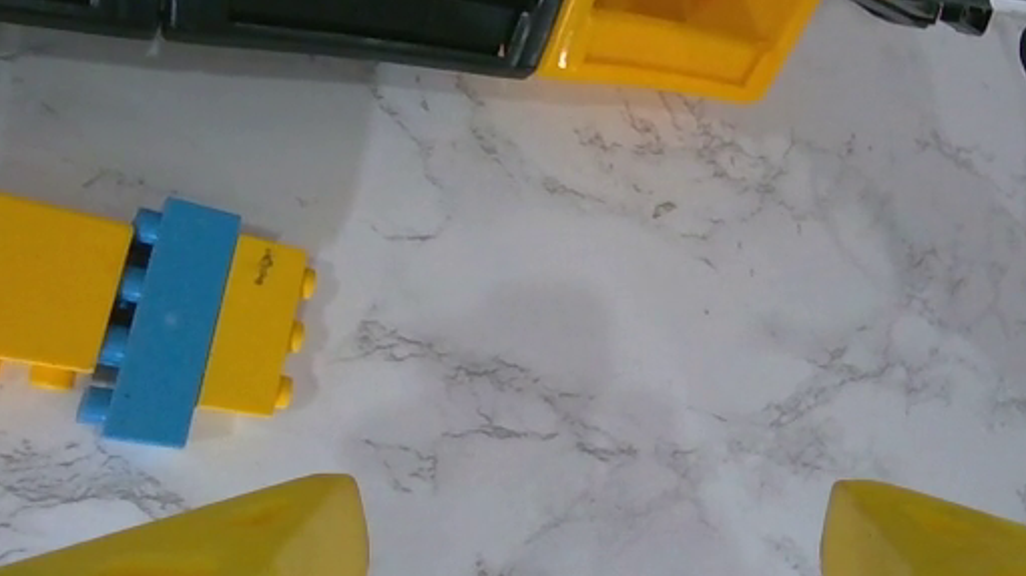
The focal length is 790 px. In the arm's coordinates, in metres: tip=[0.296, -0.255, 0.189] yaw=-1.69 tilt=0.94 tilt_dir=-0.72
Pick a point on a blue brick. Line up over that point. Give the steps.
Blue brick: at (165, 322)
Going straight down, the gripper lands at: (238, 469)
Offset right in the image ≈ -0.029 m
Offset up in the image ≈ 0.038 m
Image right, in the arm's axes = (cos(yaw), sin(yaw)) = (cos(-1.69), sin(-1.69)) = (-0.119, -0.993)
Image up, in the arm's axes = (-sin(yaw), cos(yaw)) = (0.993, -0.119)
Move = offset right × image right + offset up × image up = -0.029 × (-0.119, -0.993) + 0.038 × (0.993, -0.119) = (0.041, 0.024) m
New position = tip + move = (0.296, -0.255) + (0.041, 0.024) = (0.337, -0.231) m
Distance to move = √(0.041² + 0.024²) = 0.048 m
Lined up already (within 0.02 m)? 0.048 ≥ 0.02, so no
